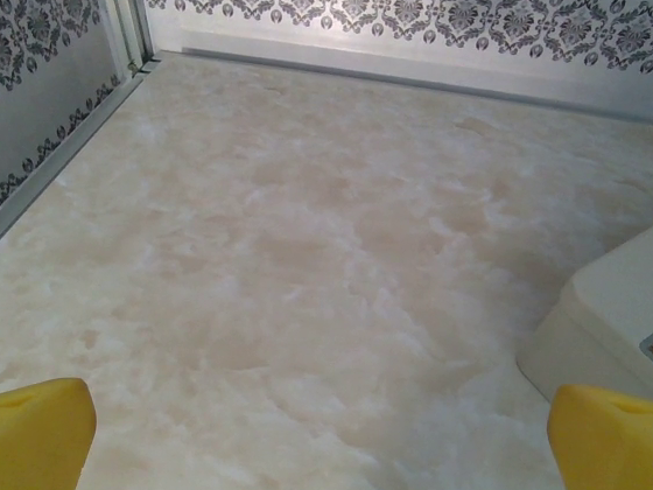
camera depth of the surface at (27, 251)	13 inches
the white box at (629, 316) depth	9 inches
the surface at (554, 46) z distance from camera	20 inches
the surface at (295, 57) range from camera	22 inches
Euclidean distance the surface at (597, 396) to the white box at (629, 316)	7 inches
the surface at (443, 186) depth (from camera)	16 inches
